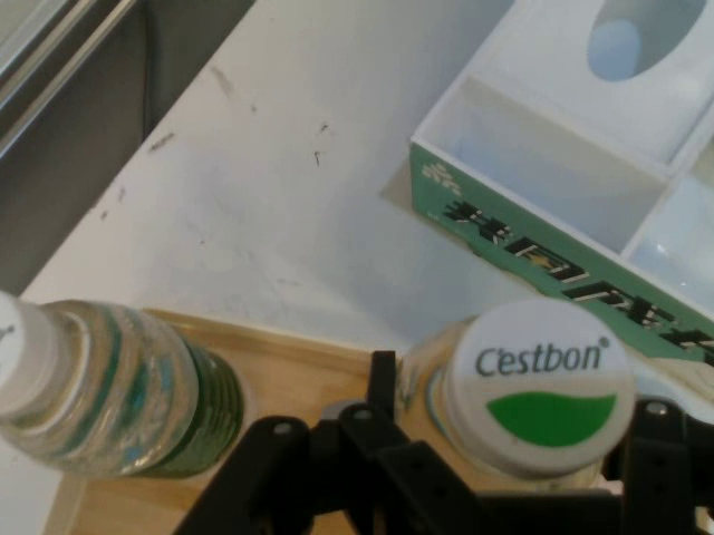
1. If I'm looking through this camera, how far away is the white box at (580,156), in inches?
Somewhere near 12.1 in.
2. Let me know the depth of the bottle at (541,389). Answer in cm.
Roughly 13.5 cm.
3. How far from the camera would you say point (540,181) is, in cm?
Somewhere near 34.7 cm.
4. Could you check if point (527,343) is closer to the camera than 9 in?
yes
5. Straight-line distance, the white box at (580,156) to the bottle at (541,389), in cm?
Close to 19.9 cm.
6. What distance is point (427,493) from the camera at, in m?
Close to 0.101 m.
